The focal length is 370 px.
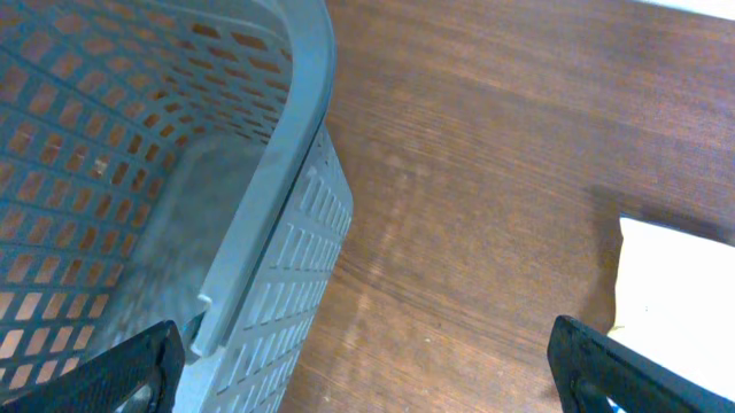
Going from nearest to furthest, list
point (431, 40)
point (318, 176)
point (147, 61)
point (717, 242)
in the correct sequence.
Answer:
point (318, 176) < point (147, 61) < point (717, 242) < point (431, 40)

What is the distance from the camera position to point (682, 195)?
1.231ft

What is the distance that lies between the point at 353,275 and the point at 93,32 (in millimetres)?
319

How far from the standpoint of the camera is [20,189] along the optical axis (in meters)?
0.306

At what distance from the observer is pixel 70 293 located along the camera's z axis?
37.5 centimetres

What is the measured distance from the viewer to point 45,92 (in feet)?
0.983

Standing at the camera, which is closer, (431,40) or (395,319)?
(395,319)

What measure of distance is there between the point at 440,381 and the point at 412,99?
0.320 meters

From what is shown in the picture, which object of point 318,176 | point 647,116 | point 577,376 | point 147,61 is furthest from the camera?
point 647,116

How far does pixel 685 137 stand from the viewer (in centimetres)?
38.7

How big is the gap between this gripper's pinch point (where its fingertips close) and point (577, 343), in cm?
4.9

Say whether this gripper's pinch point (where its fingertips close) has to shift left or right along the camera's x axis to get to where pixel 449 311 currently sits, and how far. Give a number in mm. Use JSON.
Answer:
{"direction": "right", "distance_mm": 86}

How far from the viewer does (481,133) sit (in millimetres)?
429

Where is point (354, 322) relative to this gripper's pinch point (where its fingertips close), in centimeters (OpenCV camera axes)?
(-1.5, 9.3, 31.3)

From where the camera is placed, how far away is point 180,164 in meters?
0.443

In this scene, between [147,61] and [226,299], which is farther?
[147,61]

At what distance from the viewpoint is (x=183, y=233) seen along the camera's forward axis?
432 millimetres

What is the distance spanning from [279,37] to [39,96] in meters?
0.243

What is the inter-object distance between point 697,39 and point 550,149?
0.658ft

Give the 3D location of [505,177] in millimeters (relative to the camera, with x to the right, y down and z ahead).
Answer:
(152, -33, 413)

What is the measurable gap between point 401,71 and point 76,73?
33.1cm

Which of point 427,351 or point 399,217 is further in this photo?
point 399,217

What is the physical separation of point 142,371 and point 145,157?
1.279 ft

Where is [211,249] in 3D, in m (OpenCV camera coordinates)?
(-0.179, 0.048, 0.424)

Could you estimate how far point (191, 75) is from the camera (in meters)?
0.308

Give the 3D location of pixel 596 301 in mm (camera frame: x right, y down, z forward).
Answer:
(227, 94, 369)

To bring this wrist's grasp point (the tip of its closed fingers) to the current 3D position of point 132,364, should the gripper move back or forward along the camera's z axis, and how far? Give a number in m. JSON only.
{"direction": "back", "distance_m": 0.019}
